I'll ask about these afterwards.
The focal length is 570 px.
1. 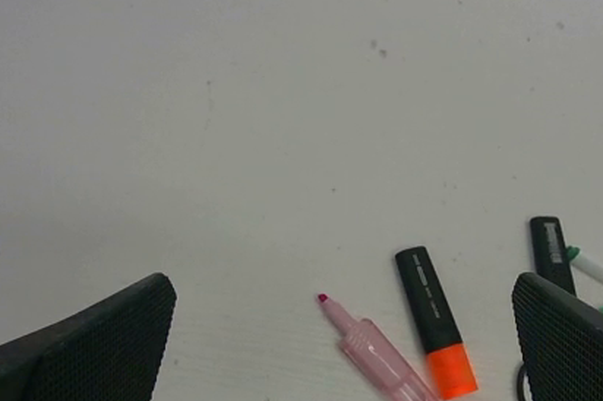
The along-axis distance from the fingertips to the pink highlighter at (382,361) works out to 9.5 cm.
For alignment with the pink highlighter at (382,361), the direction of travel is right.
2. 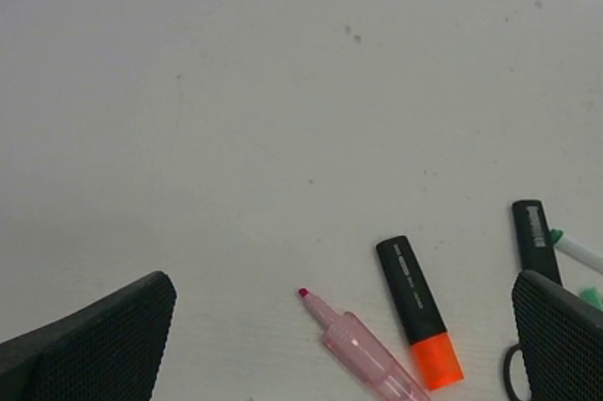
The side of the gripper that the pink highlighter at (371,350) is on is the right.
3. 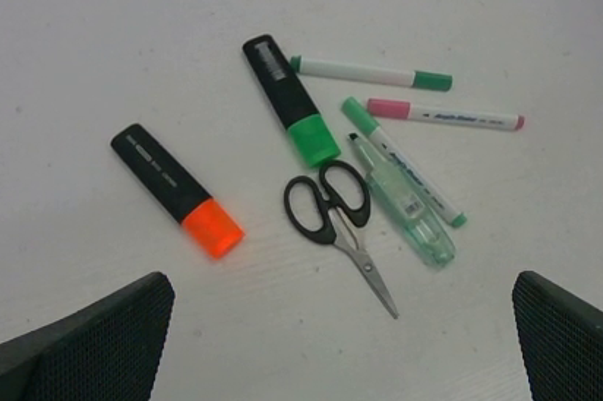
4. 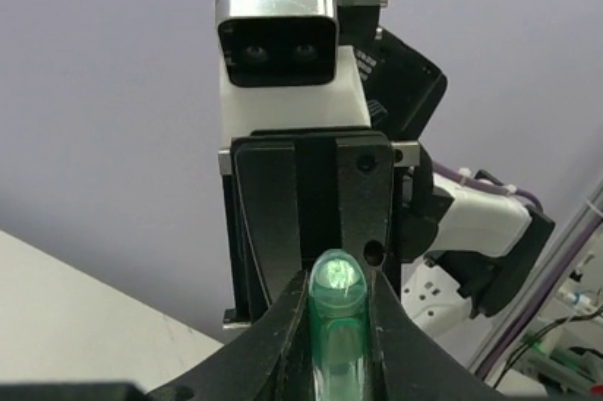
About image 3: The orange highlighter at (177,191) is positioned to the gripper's left.
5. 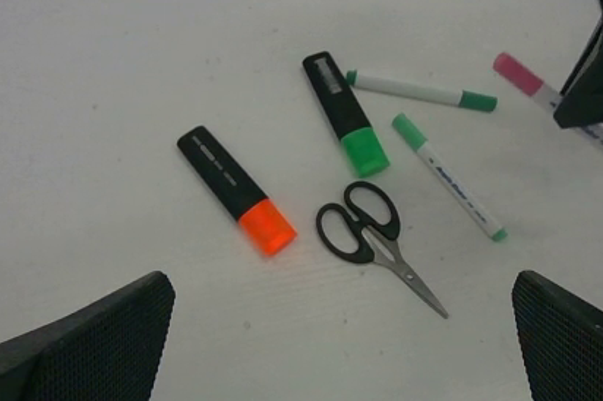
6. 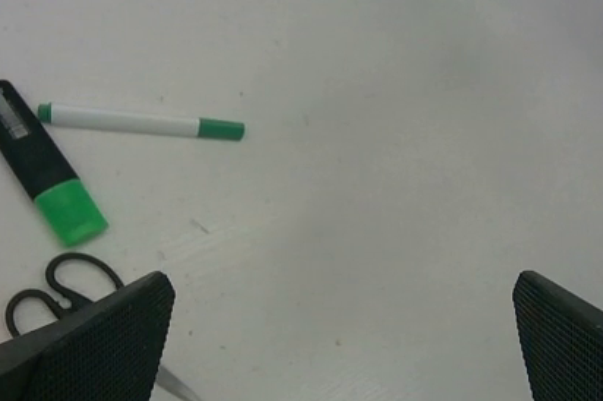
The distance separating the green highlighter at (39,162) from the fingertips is 24.5 cm.
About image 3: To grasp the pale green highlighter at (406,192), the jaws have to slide right.
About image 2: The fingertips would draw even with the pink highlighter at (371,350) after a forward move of 9.8 cm.
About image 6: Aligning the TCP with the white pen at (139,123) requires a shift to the left.
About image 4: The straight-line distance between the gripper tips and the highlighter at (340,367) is 1.6 cm.
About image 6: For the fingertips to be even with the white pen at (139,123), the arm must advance 20.2 cm.
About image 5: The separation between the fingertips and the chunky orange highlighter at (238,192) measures 25.3 cm.
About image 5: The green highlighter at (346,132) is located 28.2 cm from the end effector's fingertips.
